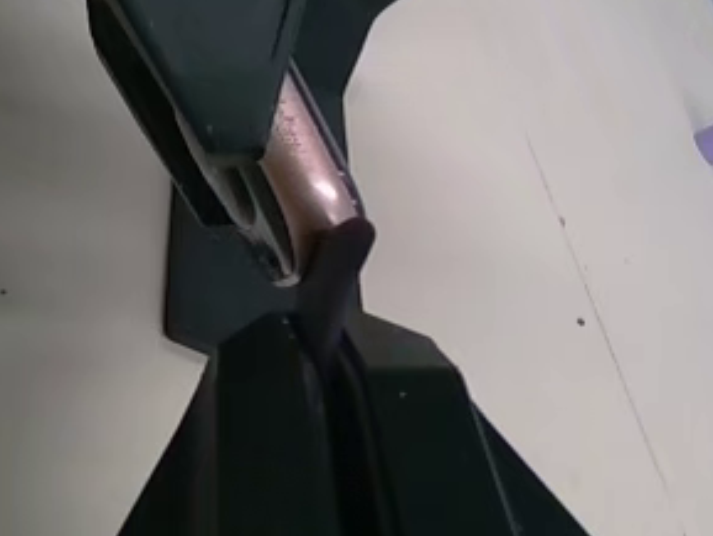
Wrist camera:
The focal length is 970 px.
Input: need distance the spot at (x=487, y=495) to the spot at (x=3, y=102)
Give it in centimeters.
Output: They're about 14.1 centimeters apart.
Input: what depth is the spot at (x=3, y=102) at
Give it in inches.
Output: About 7.0 inches.
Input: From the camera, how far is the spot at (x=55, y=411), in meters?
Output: Estimated at 0.159 meters.
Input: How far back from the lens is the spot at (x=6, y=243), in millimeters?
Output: About 165 millimeters.
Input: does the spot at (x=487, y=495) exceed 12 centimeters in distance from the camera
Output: no
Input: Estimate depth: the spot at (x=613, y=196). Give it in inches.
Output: The depth is 16.1 inches.
